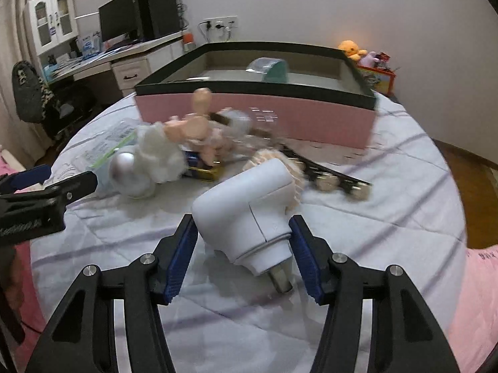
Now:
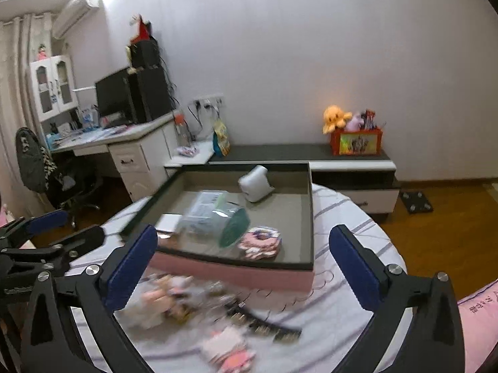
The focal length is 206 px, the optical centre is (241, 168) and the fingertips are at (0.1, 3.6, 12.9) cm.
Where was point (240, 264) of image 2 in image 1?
[290, 95]
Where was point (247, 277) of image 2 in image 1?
[297, 120]
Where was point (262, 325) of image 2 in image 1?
[325, 172]
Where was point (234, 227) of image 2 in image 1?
[277, 69]
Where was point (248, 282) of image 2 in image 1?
[298, 127]
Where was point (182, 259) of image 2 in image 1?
[217, 94]
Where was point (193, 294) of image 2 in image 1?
[234, 120]
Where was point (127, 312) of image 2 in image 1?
[138, 147]
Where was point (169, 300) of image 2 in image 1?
[204, 120]
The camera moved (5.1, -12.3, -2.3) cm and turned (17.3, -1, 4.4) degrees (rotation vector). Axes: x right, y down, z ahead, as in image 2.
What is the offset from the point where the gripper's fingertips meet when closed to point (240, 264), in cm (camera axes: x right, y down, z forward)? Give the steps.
In image 1: (290, 95)
Lens distortion: too large to triangulate
Estimated depth ≈ 20.8 cm
Right of the camera ≈ -0.1 cm
Down from the camera ≈ 10.6 cm
From the fingertips = (right, down, depth) - fingertips = (-0.1, 10.6, 20.8) - (0.1, 3.6, 12.9) = (-0.2, 7.0, 7.9) cm
Is that point where the fingertips would close? no
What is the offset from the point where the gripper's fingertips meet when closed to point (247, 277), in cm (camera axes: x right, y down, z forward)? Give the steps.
In image 1: (297, 120)
Lens distortion: too large to triangulate
Estimated depth ≈ 21.3 cm
Right of the camera ≈ 0.8 cm
Down from the camera ≈ 12.6 cm
From the fingertips = (right, down, depth) - fingertips = (0.8, 12.6, 21.3) - (0.1, 3.6, 12.9) = (0.7, 9.0, 8.4) cm
Is that point where the fingertips would close? no
